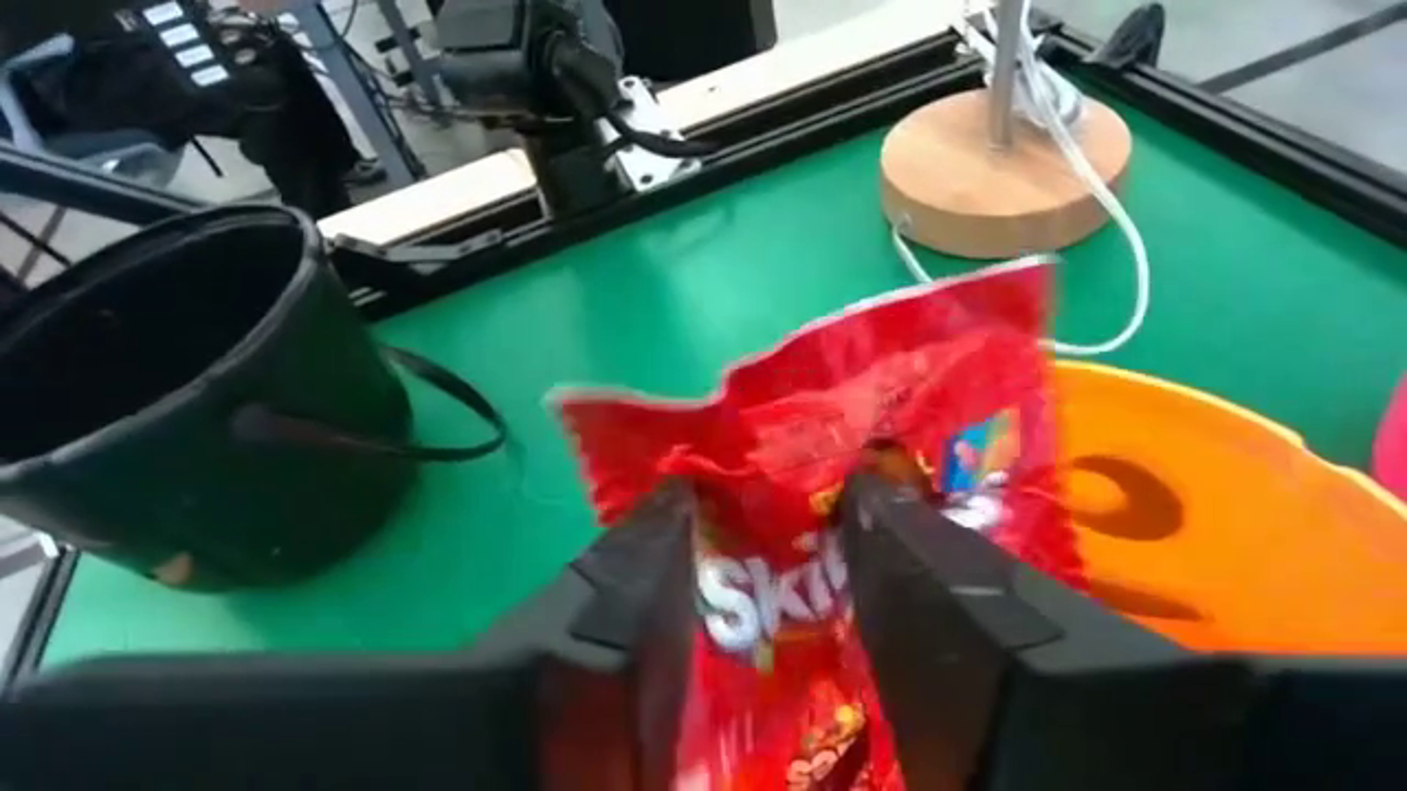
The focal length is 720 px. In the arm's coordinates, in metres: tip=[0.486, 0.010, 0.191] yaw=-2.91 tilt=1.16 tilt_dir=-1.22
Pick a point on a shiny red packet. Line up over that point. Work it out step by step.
Shiny red packet: pixel (805, 453)
Spot straight below the gripper: (768, 513)
Gap right in the image ≈ 0.007 m
Gap up in the image ≈ 0.003 m
Image right, in the arm's axes = (cos(yaw), sin(yaw)) = (cos(-2.91), sin(-2.91)) = (-0.973, -0.230)
Image up, in the arm's axes = (-sin(yaw), cos(yaw)) = (0.230, -0.973)
Move = gap right · image right + gap up · image up = 0.007 · (-0.973, -0.230) + 0.003 · (0.230, -0.973) = (-0.006, -0.005) m
New position = tip + move = (0.486, 0.010) + (-0.006, -0.005) = (0.480, 0.005) m
Distance to move = √((-0.006)² + (-0.005)²) = 0.008 m
Lined up already (within 0.02 m)? 0.008 < 0.02, so yes
